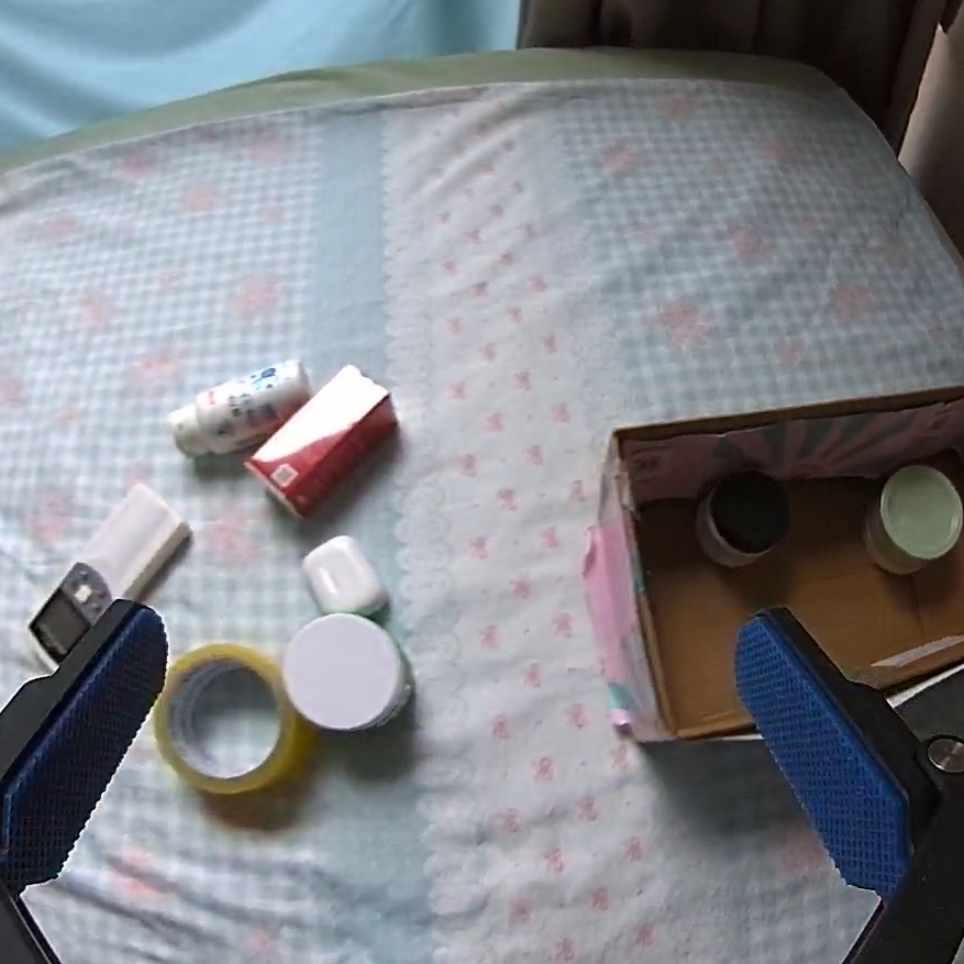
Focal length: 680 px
[INFO] length (the red carton) (cm): 10.6
[INFO] farther from lens, the white-lidded green jar at (345, 669) or the white remote: white remote
[INFO] distant one of the cardboard box, the earbud case: earbud case
[INFO] farther of the blue checked sheet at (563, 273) and the pale green-lidded jar at (917, 513): blue checked sheet
[INFO] larger camera distance the dark jar at (743, 513) or the white bottle: white bottle
